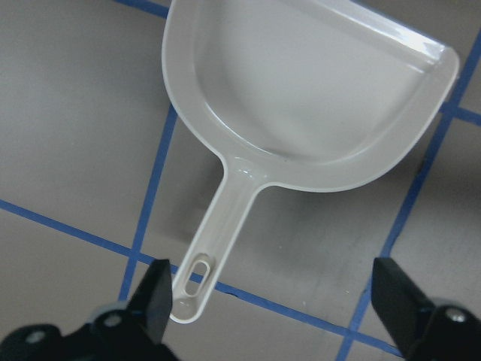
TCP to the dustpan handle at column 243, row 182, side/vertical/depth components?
Left by 1.7 cm, up by 1.1 cm and forward by 12.6 cm.
